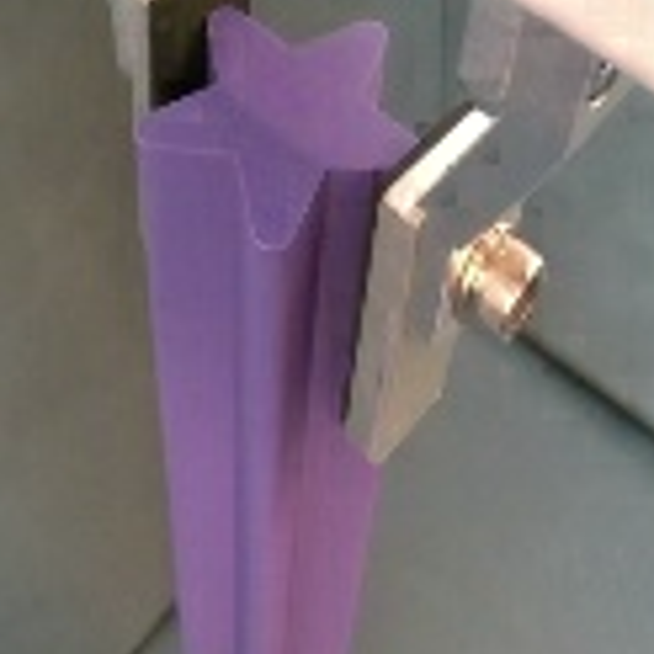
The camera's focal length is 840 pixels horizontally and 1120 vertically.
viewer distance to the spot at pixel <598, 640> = 32.1 cm
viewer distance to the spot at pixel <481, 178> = 11.2 cm
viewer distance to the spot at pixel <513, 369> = 39.0 cm
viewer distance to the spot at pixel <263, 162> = 12.9 cm
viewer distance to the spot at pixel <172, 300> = 13.7 cm
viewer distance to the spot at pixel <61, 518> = 27.9 cm
